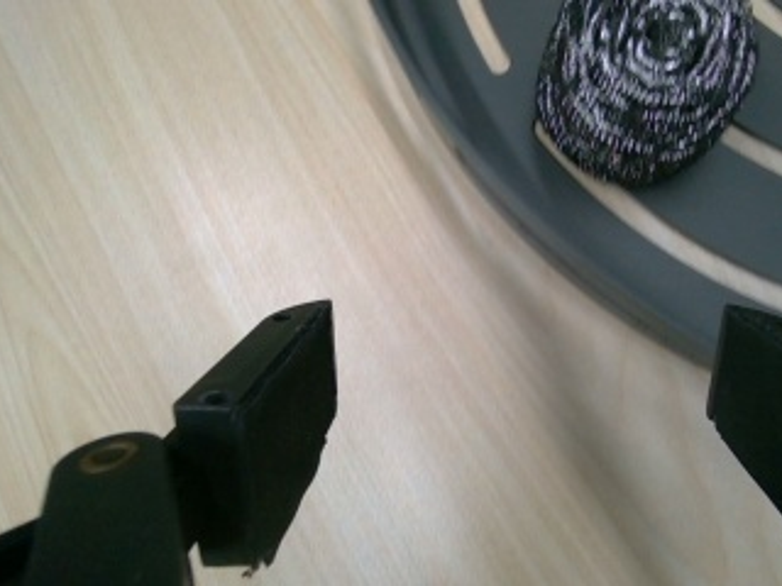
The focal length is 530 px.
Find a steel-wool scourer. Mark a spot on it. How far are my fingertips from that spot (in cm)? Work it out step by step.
Where the fingertips would meet: pixel (512, 323), depth ≈ 11.2 cm
Steel-wool scourer: pixel (643, 91), depth ≈ 14.0 cm
Forward = object depth - fingertip depth = 14.0 - 11.2 = 2.8 cm
Right of the fingertips ≈ 3.7 cm
Down from the fingertips ≈ -6.0 cm
Distance = √(forward² + right² + down²) = √(2.8² + 3.7² + (-6.0)²) = 7.6 cm
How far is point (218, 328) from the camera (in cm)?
18.7
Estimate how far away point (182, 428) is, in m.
0.065
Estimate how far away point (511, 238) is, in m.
0.179
